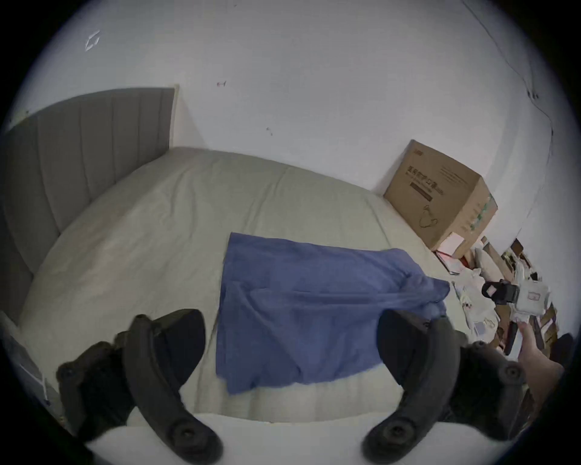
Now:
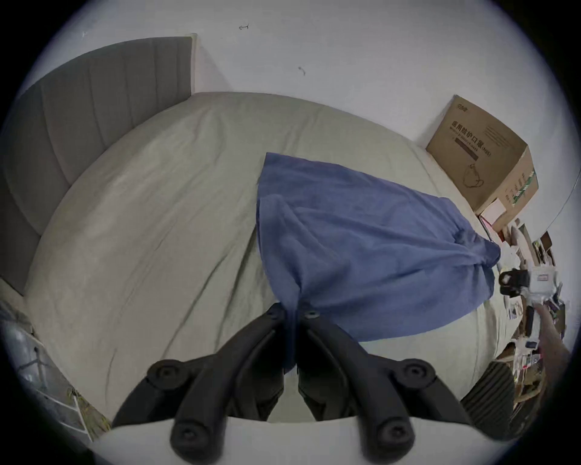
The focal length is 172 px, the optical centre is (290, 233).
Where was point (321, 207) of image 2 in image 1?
[272, 283]
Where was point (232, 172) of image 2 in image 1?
[203, 252]
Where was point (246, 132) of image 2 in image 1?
[215, 206]
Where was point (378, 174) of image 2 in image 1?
[327, 241]
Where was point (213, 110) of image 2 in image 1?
[187, 174]
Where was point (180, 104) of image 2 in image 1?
[159, 161]
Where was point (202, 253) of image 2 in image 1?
hidden
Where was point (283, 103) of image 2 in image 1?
[250, 166]
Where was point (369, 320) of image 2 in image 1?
[307, 366]
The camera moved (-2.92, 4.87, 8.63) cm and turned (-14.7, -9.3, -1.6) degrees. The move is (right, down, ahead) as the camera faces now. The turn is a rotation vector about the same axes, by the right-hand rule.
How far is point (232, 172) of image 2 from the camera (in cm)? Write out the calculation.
Match in image 1: (203, 252)
Lens distortion: too large to triangulate
Depth ≈ 26.6 cm
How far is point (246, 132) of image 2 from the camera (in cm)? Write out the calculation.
Match in image 1: (215, 206)
Lens distortion: too large to triangulate
Depth ≈ 36.7 cm
